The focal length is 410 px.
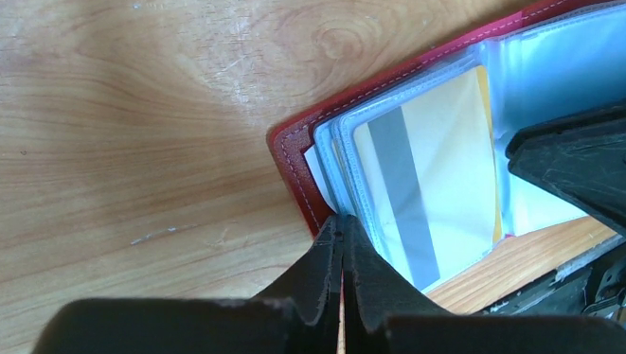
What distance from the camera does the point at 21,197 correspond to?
0.345 feet

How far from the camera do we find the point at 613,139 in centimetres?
12.5

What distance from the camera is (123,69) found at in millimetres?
103

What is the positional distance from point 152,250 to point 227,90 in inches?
2.10

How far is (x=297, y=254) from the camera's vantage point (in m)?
0.15

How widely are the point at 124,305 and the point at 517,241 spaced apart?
0.23 metres

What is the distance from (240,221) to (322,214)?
2.8 centimetres

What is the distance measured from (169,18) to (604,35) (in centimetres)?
13.7

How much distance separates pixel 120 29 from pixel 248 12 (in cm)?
3.1

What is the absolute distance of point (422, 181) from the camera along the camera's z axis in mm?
145

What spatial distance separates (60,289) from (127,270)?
1.7 cm

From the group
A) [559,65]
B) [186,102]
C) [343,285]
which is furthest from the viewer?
[559,65]

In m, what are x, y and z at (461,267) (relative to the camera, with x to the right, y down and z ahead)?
(0.063, 0.038, 0.169)

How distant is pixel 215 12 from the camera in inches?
4.19

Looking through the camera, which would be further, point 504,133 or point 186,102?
point 504,133

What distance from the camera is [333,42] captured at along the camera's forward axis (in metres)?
0.12

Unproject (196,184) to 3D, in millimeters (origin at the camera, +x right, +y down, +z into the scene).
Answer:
(-34, 2, 124)

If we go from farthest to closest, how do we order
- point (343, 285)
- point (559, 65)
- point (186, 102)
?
1. point (559, 65)
2. point (186, 102)
3. point (343, 285)

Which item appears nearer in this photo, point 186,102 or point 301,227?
point 186,102

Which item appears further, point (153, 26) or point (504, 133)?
point (504, 133)

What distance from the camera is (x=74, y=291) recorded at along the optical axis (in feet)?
0.40

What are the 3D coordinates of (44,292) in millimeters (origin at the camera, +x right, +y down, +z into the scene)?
(-73, 32, 118)

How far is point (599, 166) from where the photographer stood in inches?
5.21
